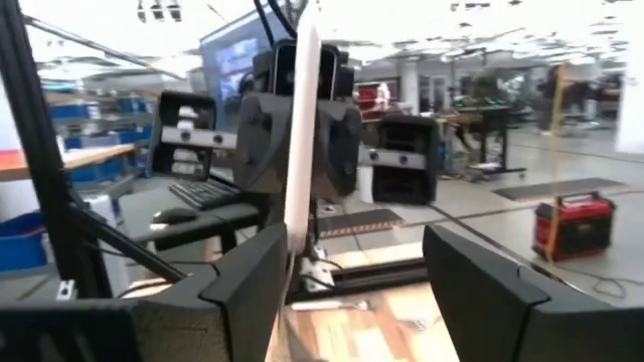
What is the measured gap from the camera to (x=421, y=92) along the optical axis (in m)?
5.293

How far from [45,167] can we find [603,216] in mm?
2908

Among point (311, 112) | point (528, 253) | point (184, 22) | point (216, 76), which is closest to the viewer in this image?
point (311, 112)

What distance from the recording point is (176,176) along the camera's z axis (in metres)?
0.212

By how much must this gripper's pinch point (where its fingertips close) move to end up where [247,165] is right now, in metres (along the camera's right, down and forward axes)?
(-0.057, -0.029, 0.083)

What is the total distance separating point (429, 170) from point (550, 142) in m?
6.071

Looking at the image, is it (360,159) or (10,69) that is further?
(10,69)

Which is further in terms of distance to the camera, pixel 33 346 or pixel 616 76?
pixel 616 76

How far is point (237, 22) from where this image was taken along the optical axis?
1.138 m

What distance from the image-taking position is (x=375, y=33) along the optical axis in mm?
5174

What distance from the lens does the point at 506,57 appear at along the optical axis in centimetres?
494.3

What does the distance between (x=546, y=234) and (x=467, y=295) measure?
2.625 meters

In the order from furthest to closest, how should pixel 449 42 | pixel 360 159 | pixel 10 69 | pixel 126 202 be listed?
pixel 449 42 → pixel 126 202 → pixel 10 69 → pixel 360 159

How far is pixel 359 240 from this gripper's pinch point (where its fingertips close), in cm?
278.3

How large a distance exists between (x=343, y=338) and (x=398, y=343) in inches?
3.38

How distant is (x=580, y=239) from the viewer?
7.264ft

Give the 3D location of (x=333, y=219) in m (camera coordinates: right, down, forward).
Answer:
(0.079, 0.389, 3.444)

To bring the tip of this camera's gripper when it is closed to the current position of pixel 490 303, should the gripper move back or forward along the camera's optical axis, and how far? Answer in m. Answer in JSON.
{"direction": "back", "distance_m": 0.040}

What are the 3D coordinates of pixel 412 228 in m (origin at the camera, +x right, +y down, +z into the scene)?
(0.794, 0.425, 3.007)

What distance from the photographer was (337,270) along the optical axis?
685 millimetres

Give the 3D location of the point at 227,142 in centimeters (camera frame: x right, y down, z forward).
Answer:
(-6.2, -2.6, 20.6)

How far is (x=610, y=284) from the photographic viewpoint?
1.959 m

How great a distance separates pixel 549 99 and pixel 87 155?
19.427 ft

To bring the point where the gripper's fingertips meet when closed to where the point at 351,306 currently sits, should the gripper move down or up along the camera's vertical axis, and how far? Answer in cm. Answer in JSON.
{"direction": "down", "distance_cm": 20.7}

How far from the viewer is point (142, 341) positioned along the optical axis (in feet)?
0.119

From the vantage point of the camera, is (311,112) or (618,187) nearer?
(311,112)

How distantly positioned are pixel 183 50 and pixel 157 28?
0.455m
